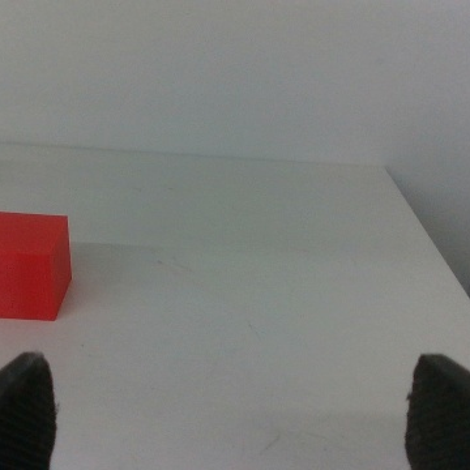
Ignoring left-right and up-down, how far ahead of the fingers along the gripper's pointing direction is the red cube?
about 229 millimeters
How far should the hand move laterally to line up with the red cube?
left by 119 millimeters
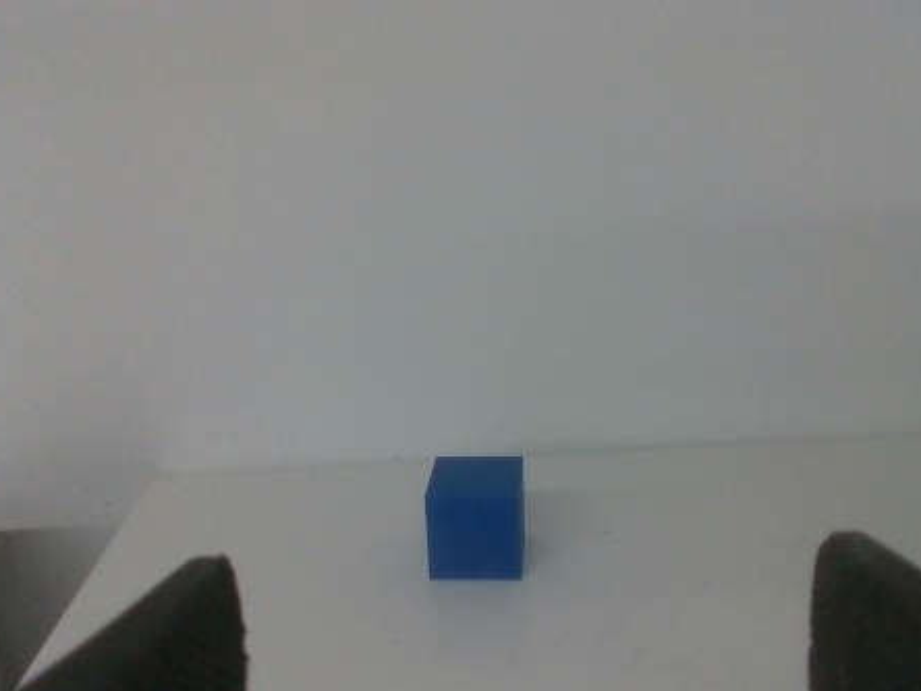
Ignoring left-right and up-down, how far ahead of the fingers along the gripper's pointing direction is the blue cube?
about 341 millimeters
How far should the hand move laterally to line up with the blue cube?
left by 18 millimeters
